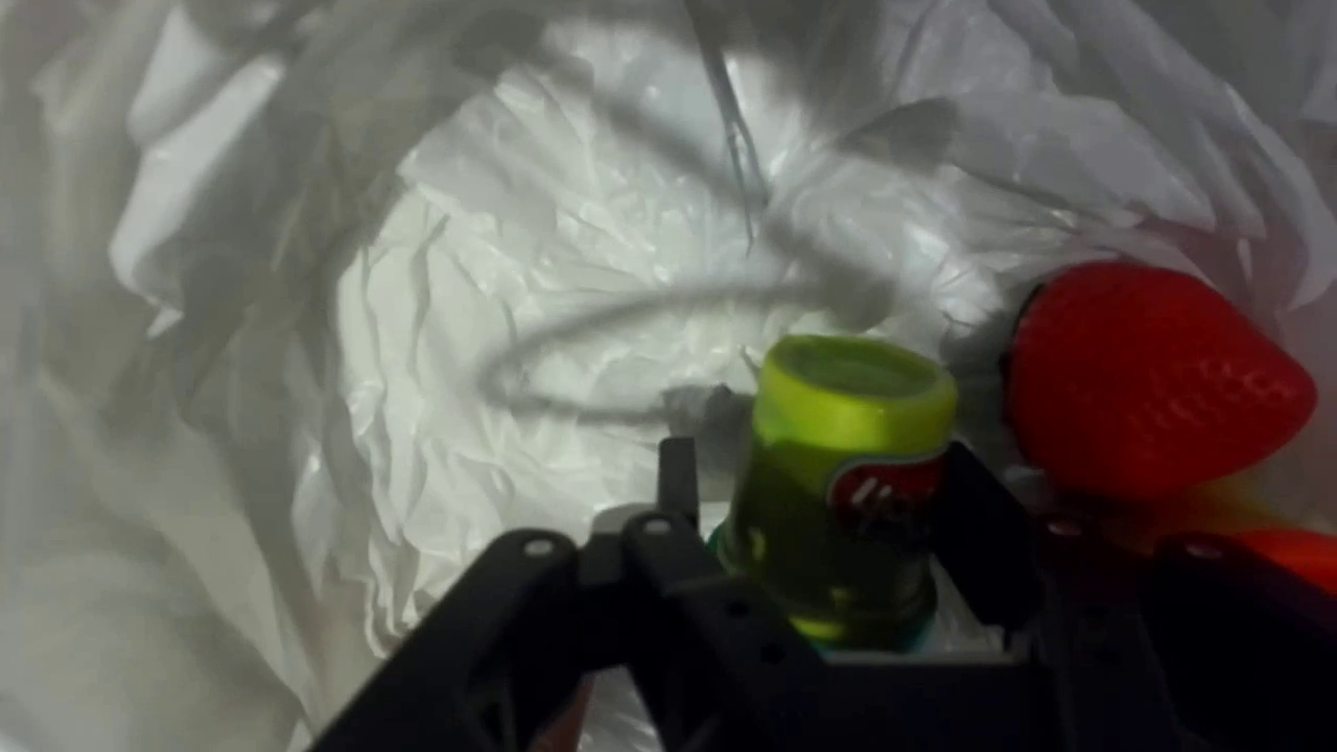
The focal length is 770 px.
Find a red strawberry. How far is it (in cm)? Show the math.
Position in the image: (1149, 381)
Opposite edges: (1058, 487), (1223, 298)
Size in the image = √((1223 - 1058)² + (487 - 298)²) = 251 px
Real size ≈ 4.3 cm
Distance from the camera = focal length · real size / size in the image = 770 · 4.3 / 251 = 13.2 cm
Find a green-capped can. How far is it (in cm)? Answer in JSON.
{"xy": [815, 500], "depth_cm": 13.3}
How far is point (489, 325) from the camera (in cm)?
17.4
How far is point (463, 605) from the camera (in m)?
0.104
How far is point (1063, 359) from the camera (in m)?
0.137
